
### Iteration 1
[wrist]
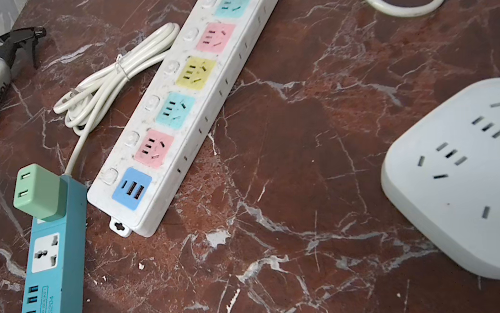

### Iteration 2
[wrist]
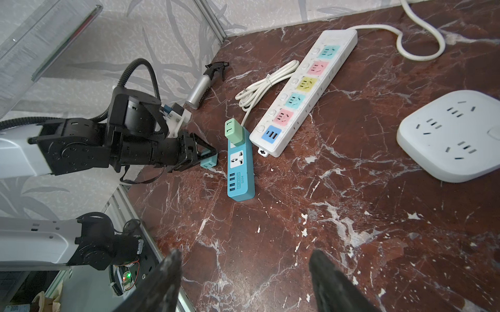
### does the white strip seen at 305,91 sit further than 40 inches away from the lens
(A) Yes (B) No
(B) No

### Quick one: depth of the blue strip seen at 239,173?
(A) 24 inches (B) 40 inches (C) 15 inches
(C) 15 inches

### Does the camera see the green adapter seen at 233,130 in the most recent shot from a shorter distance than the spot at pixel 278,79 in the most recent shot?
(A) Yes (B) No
(A) Yes

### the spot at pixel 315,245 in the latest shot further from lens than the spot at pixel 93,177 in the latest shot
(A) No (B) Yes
(A) No

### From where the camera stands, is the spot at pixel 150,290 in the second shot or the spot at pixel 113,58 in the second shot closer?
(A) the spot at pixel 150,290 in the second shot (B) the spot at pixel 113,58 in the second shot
(A) the spot at pixel 150,290 in the second shot

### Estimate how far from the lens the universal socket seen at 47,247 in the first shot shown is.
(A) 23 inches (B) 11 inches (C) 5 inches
(B) 11 inches

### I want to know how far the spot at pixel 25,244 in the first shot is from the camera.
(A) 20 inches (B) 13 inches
(B) 13 inches

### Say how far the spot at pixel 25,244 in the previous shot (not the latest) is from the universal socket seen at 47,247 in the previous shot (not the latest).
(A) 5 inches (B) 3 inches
(B) 3 inches

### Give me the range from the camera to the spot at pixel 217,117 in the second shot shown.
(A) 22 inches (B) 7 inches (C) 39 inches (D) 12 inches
(A) 22 inches

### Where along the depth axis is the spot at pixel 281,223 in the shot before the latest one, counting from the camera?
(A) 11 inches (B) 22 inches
(A) 11 inches

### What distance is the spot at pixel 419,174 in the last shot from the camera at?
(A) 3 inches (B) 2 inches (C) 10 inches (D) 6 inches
(C) 10 inches

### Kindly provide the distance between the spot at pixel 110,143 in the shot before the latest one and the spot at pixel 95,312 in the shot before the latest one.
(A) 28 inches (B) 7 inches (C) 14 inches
(B) 7 inches

